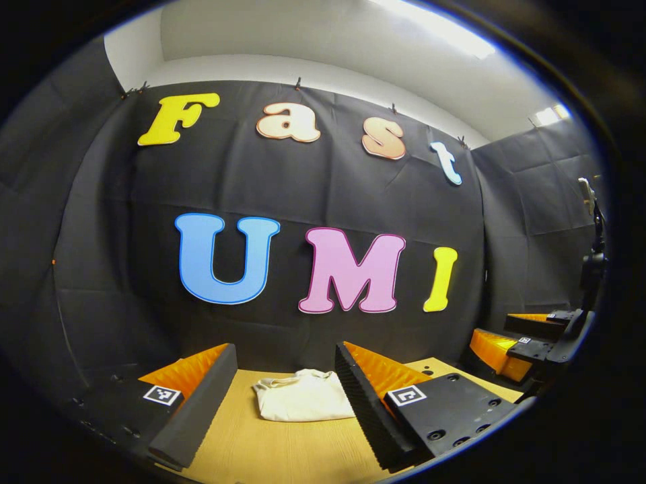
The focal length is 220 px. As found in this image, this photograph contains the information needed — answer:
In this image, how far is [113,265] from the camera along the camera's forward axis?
0.492 meters

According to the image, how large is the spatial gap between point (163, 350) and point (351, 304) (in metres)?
0.758

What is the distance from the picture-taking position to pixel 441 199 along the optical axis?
2.718ft

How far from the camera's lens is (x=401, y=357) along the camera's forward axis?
733 mm

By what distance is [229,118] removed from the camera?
0.651 m

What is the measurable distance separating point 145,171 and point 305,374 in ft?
3.513

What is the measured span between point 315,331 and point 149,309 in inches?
24.44

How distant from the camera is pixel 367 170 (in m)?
0.773

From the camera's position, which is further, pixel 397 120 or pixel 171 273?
pixel 397 120

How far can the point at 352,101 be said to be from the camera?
2.637 ft

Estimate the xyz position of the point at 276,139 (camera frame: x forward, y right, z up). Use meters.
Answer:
(0.693, -0.156, 0.430)

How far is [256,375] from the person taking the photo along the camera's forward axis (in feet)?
2.028

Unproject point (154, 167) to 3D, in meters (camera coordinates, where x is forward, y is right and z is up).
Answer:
(0.577, -0.617, 0.335)

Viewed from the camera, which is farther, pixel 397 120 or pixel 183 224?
pixel 397 120

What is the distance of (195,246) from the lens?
596 mm

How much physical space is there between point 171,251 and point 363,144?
85.1cm

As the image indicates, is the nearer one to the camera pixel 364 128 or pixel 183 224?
pixel 183 224

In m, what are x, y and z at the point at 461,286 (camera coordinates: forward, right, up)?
(0.808, 0.636, -0.214)

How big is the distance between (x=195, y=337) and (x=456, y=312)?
42.80 inches

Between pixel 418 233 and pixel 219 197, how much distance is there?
732 millimetres

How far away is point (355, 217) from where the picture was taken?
0.737 meters
